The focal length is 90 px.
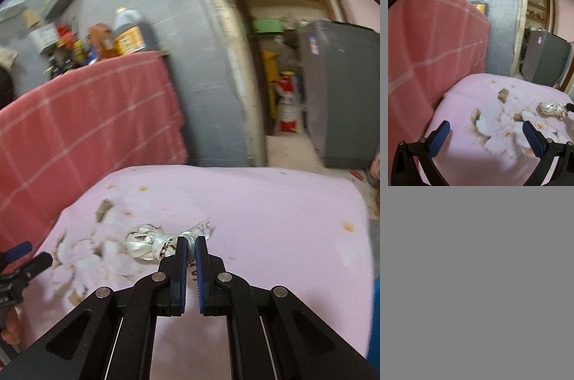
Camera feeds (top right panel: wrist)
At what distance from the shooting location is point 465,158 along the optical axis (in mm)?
95

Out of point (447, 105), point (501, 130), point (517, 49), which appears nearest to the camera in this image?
point (501, 130)

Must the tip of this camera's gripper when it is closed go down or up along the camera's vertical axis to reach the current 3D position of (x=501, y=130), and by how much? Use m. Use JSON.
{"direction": "down", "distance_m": 0.022}

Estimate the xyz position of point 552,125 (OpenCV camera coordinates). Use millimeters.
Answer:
(157, 72, 137)

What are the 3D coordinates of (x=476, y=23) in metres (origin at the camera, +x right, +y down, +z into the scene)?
(-0.018, -0.232, 0.225)

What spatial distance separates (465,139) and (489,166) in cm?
5.6

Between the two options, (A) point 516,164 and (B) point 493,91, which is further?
(B) point 493,91

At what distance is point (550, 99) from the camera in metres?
0.211

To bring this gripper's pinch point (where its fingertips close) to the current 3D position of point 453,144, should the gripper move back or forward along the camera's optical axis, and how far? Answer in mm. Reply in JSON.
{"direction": "back", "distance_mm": 18}

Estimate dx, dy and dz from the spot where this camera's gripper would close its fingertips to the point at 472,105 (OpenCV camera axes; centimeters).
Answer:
(-2.3, -1.6, 4.0)

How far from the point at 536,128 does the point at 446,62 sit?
227mm

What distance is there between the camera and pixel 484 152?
0.346ft

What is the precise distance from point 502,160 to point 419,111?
145 millimetres

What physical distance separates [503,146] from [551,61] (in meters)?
1.187

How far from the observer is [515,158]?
9.5 centimetres

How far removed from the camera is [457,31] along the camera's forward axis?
15.2 cm

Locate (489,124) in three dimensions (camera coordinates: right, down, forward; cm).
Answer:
(1.4, 5.4, 14.2)

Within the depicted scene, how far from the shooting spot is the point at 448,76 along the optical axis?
204 mm

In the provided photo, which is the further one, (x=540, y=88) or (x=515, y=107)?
(x=540, y=88)

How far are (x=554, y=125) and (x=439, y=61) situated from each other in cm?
28.0

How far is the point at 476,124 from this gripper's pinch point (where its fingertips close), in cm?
2.2

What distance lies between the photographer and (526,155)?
9.6cm

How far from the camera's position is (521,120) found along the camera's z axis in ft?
0.511

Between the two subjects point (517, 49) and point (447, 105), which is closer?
point (447, 105)

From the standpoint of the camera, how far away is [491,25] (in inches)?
18.67

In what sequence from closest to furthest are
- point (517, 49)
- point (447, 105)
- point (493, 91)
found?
point (447, 105), point (493, 91), point (517, 49)

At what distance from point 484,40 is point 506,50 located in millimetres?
256
